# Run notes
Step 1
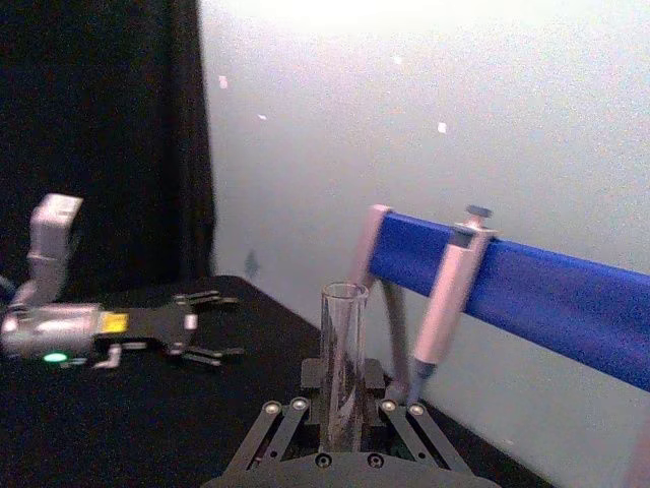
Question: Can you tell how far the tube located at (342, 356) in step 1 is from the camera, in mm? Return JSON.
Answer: {"estimate_mm": 139}

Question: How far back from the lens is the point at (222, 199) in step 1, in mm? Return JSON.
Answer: {"estimate_mm": 1023}

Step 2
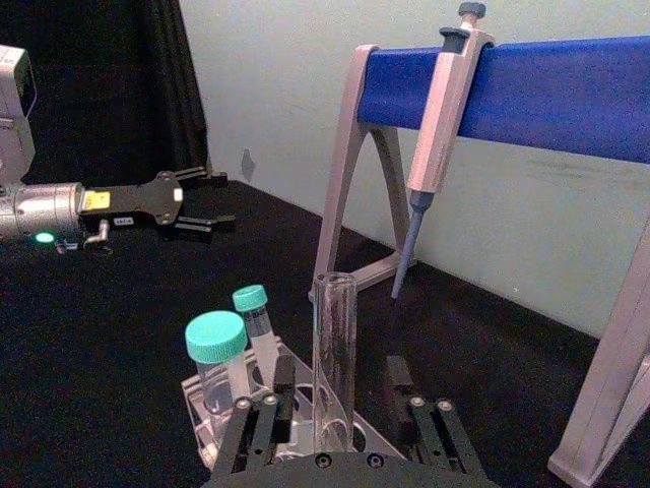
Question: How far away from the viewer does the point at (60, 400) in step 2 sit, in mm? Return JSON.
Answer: {"estimate_mm": 359}

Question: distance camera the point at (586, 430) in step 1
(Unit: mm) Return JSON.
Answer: {"estimate_mm": 398}

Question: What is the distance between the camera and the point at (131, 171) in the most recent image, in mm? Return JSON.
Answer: {"estimate_mm": 1000}

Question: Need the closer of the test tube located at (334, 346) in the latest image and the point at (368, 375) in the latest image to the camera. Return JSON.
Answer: {"estimate": "test tube located at (334, 346) in the latest image"}

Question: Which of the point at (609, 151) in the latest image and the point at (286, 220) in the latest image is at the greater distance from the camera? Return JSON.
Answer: {"estimate": "point at (286, 220) in the latest image"}

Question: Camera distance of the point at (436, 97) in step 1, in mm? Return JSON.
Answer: {"estimate_mm": 485}

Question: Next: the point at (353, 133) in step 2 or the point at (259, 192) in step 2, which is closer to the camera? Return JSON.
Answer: {"estimate": "point at (353, 133) in step 2"}

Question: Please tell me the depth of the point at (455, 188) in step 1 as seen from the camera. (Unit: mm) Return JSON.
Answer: {"estimate_mm": 482}

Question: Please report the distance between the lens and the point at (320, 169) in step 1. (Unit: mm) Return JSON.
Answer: {"estimate_mm": 688}

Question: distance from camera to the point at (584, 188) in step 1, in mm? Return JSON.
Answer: {"estimate_mm": 371}

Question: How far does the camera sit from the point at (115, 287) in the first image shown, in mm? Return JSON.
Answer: {"estimate_mm": 1011}

